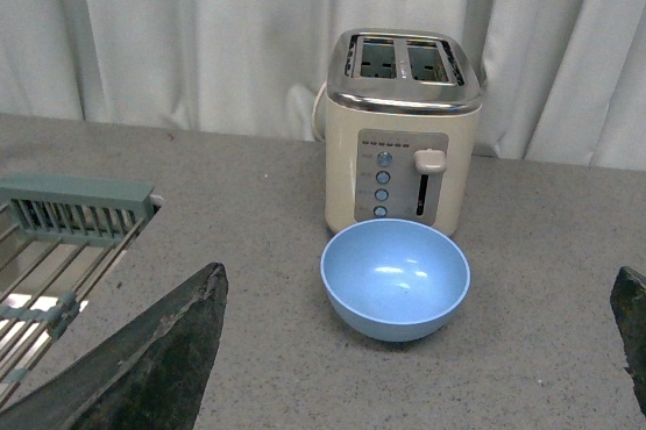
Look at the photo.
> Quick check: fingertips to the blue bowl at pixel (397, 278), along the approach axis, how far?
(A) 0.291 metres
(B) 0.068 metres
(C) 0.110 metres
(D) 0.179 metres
A
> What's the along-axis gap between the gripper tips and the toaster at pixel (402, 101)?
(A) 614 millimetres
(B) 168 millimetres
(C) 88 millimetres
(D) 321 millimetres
D
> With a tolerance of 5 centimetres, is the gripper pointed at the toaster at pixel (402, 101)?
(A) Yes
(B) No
B
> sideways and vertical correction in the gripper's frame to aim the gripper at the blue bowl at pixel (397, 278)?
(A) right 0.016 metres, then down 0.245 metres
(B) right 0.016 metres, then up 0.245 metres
A
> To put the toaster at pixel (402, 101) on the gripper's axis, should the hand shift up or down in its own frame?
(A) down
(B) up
A
